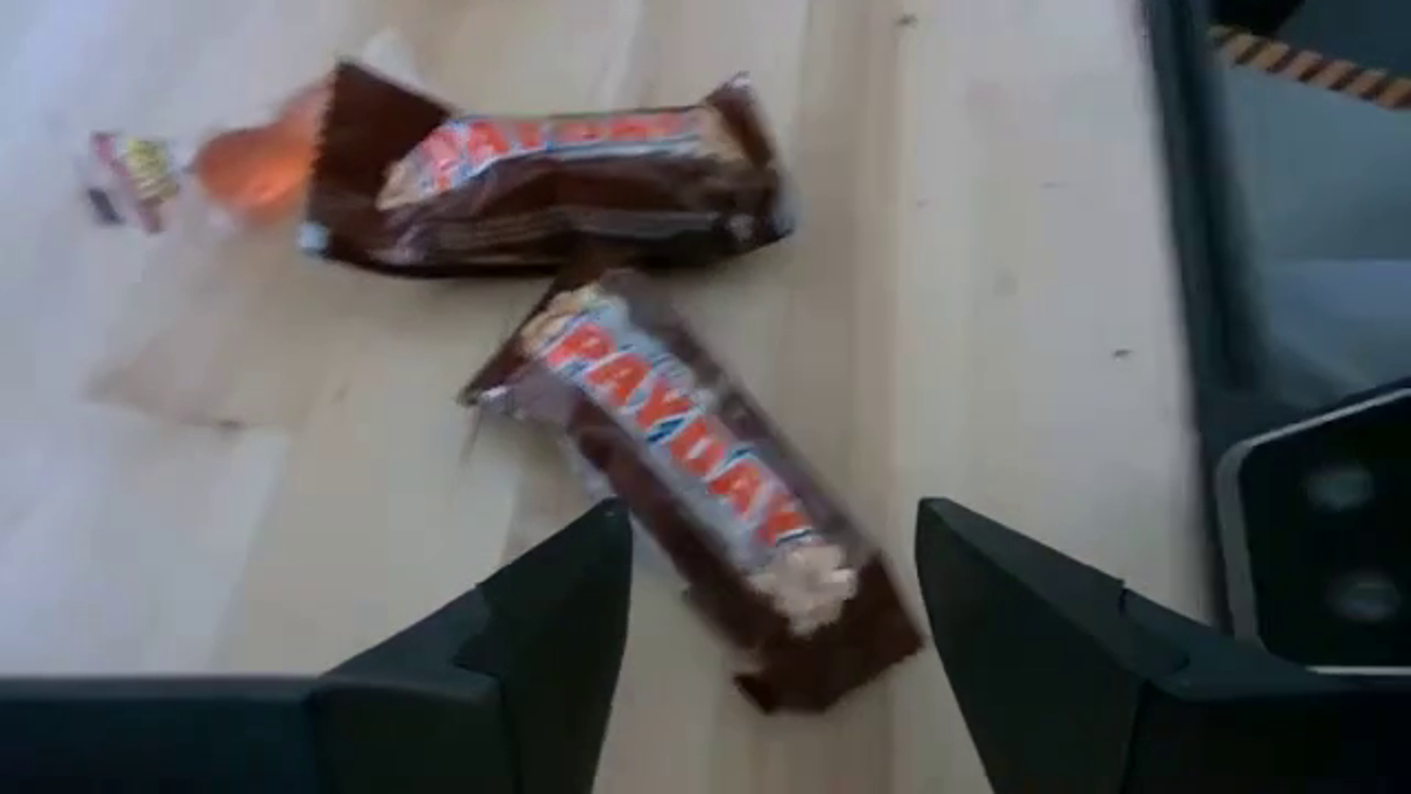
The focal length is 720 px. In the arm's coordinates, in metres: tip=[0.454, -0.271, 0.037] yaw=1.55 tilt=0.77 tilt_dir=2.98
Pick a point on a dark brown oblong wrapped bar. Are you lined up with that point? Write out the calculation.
Dark brown oblong wrapped bar: at (695, 477)
Where the gripper would land if lowered vertically: (761, 545)
Error right in the picture ≈ -0.011 m
Error up in the picture ≈ 0.012 m
Picture right, in the arm's axes = (cos(yaw), sin(yaw)) = (cos(1.55), sin(1.55)) = (0.021, 1.000)
Picture up, in the arm's axes = (-sin(yaw), cos(yaw)) = (-1.000, 0.021)
Move = error right · picture right + error up · picture up = -0.011 · (0.021, 1.000) + 0.012 · (-1.000, 0.021) = (-0.012, -0.011) m
Target = tip + move = (0.454, -0.271) + (-0.012, -0.011) = (0.442, -0.282) m
Length of the move = √((-0.012)² + (-0.011)²) = 0.016 m
Lined up (within 0.02 m)? 0.016 < 0.02, so yes
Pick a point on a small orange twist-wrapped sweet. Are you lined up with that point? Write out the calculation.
Small orange twist-wrapped sweet: at (243, 164)
Where the gripper would land if lowered vertically: (761, 545)
Error right in the picture ≈ -0.107 m
Error up in the picture ≈ 0.081 m
Picture right, in the arm's axes = (cos(yaw), sin(yaw)) = (cos(1.55), sin(1.55)) = (0.021, 1.000)
Picture up, in the arm's axes = (-sin(yaw), cos(yaw)) = (-1.000, 0.021)
Move = error right · picture right + error up · picture up = -0.107 · (0.021, 1.000) + 0.081 · (-1.000, 0.021) = (-0.083, -0.105) m
Target = tip + move = (0.454, -0.271) + (-0.083, -0.105) = (0.371, -0.376) m
Length of the move = √((-0.083)² + (-0.105)²) = 0.134 m
Lined up (within 0.02 m)? 0.134 ≥ 0.02, so no
